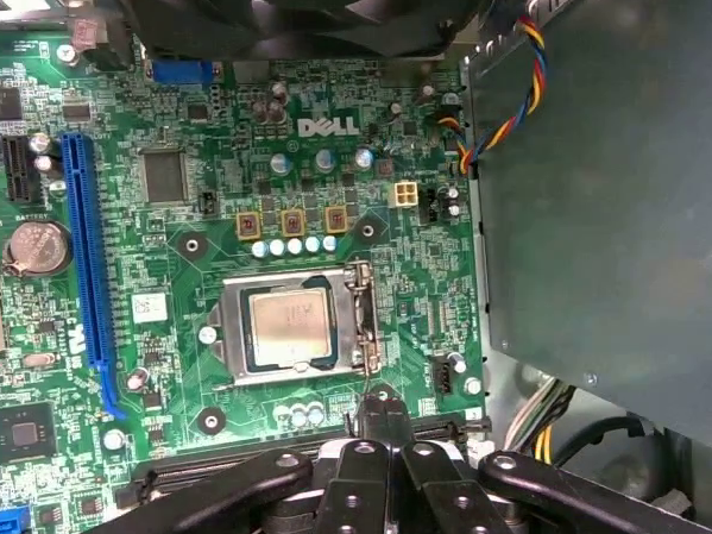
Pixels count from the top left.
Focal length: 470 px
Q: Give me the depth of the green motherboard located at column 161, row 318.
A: Approx. 19.6 cm
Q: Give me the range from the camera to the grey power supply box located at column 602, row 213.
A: Approx. 14.4 cm
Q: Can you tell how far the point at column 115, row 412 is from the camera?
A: Approx. 18.0 cm
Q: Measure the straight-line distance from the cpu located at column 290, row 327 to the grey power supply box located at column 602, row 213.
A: Approx. 12.5 cm
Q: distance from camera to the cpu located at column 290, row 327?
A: Approx. 20.0 cm
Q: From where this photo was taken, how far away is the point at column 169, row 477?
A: Approx. 19.3 cm
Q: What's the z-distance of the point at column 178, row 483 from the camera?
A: Approx. 19.3 cm
